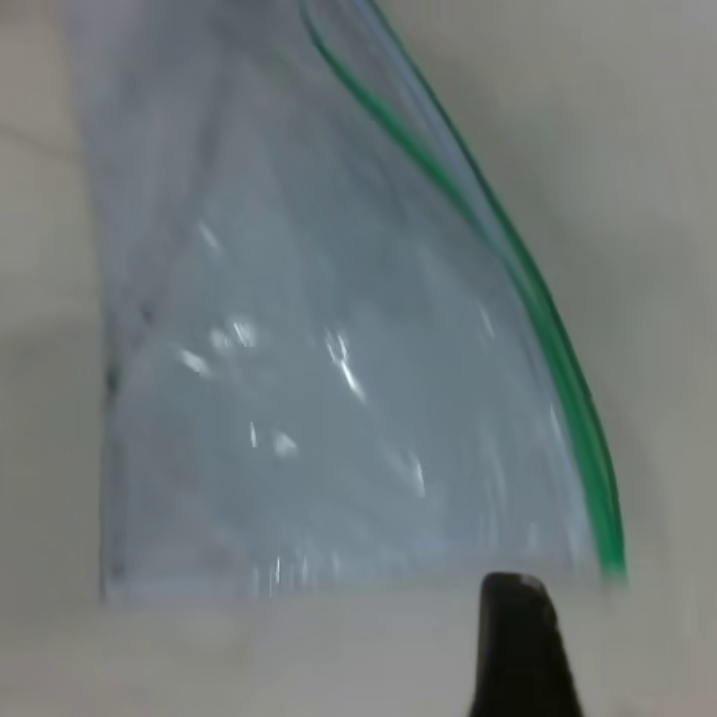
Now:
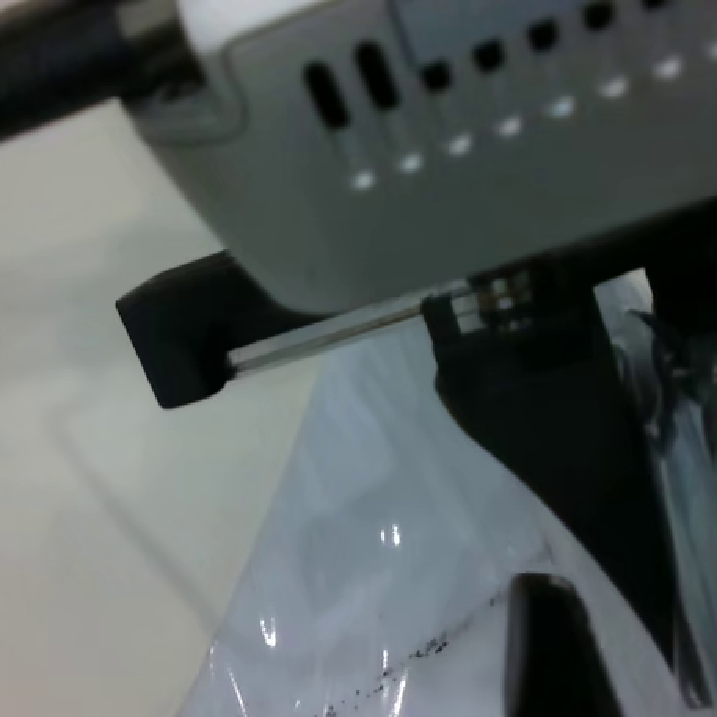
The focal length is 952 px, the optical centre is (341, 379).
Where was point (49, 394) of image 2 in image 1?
[11, 270]
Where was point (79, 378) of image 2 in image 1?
[31, 255]
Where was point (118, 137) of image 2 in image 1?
[17, 71]
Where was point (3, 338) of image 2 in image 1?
out of view
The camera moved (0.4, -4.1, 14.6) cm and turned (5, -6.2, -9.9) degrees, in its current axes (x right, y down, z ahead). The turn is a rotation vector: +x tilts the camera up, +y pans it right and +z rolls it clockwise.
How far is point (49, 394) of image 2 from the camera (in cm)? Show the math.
Same point in image 1: (11, 270)
Lens distortion: small
With the camera's turn undone = (11, 270) rotated by (-5, 6.2, 9.9) degrees = (140, 311)
Shift in x = 140 - 49 = 91 px
Pixels from centre = 140 - 341 = -201 px
Depth = (focal length · move right - pixels from centre · move ahead) / shift = (952 · 0.4 - (-201) · 14.6) / 91 = (380.8 - (-2934.6)) / 91 = 3315.4 / 91 = 36.4 cm
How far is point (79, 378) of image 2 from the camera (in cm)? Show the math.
Same point in image 1: (31, 255)
Lens distortion: small
With the camera's turn undone = (31, 255) rotated by (-5, 6.2, 9.9) degrees = (161, 300)
Shift in x = 161 - 79 = 82 px
Pixels from centre = 161 - 341 = -180 px
Depth = (focal length · move right - pixels from centre · move ahead) / shift = (952 · 0.4 - (-180) · 14.6) / 82 = (380.8 - (-2628)) / 82 = 3008.8 / 82 = 36.7 cm
